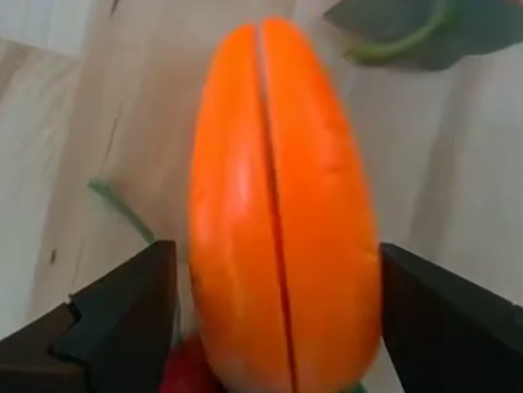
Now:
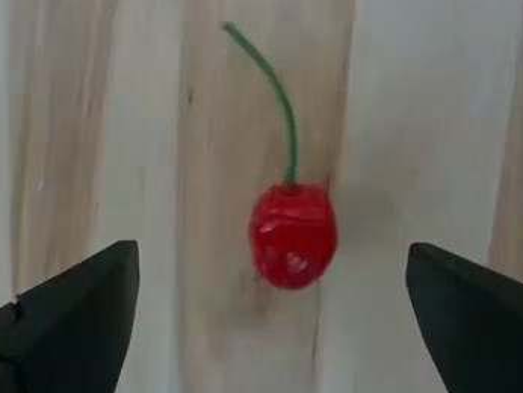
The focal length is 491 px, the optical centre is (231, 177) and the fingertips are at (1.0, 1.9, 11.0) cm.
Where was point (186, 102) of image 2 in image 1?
[47, 262]
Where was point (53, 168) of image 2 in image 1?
out of view
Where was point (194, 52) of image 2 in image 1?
[63, 210]
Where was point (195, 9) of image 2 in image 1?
[72, 166]
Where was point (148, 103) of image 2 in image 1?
[2, 257]
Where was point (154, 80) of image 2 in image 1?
[13, 233]
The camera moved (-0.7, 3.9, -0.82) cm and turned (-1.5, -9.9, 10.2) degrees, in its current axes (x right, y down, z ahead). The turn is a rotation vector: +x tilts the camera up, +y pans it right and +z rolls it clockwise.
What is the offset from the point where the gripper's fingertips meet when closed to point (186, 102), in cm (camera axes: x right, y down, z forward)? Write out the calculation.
Match in image 1: (47, 262)
Lens distortion: small
With the camera's turn undone = (47, 262) rotated by (1.5, 9.9, -10.2) degrees = (155, 268)
Shift in y = 268 - 102 = 166 px
Pixels from centre = 268 - 177 = 91 px
Depth = (focal length × move down - pixels from centre × move ahead) / shift = (491 × 3.9 - 91 × (-0.82)) / 166 = (1914.9 - (-74.62)) / 166 = 1989.52 / 166 = 12.0 cm
Right of the camera = (x - centre x) × depth / focal length = (186 - 231) × 12.0 / 491 = -1.1 cm
Down from the camera = (y - centre y) × depth / focal length = (102 - 177) × 12.0 / 491 = -1.8 cm
Offset = (right, down, depth) - fingertips = (-1.1, -1.8, 12.0) - (1.0, 1.9, 11.0) = (-2.1, -3.7, 1.0) cm
Between the fingers? no
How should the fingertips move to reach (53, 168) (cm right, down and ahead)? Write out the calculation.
Match in image 1: out of view, so can't triangulate
Estimated depth ≈ 12.2 cm
Right of the camera = (x - centre x) × depth / focal length = (53 - 231) × 12.2 / 491 = -4.4 cm
Down from the camera = (y - centre y) × depth / focal length = (168 - 177) × 12.2 / 491 = -0.2 cm
Offset = (right, down, depth) - fingertips = (-4.4, -0.2, 12.2) - (1.0, 1.9, 11.0) = (-5.4, -2.1, 1.2) cm
Between the fingers? no
